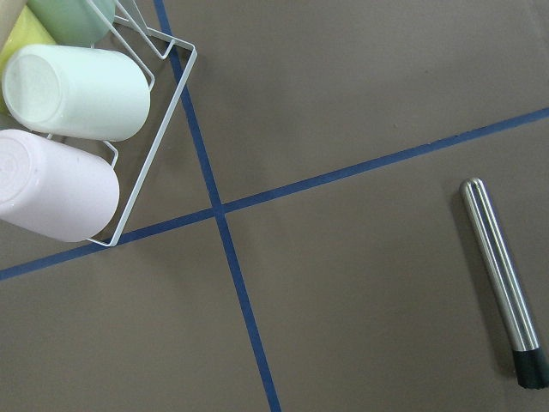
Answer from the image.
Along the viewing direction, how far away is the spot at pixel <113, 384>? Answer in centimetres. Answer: 39.1 centimetres
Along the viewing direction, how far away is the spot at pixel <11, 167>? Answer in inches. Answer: 9.9 inches
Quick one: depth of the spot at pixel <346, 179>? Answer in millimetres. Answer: 420 millimetres
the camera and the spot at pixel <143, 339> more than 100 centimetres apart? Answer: no
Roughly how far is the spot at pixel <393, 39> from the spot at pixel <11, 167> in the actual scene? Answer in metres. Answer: 0.386 metres
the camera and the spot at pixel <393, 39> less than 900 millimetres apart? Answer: yes
